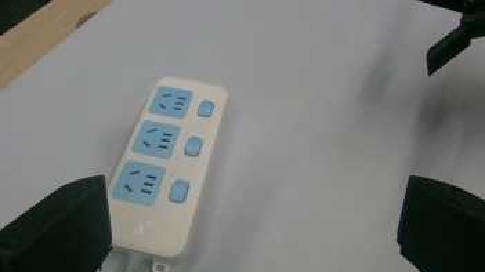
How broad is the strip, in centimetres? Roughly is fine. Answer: Probably around 7 cm.
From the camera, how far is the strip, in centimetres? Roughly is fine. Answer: I'd say 24 cm.
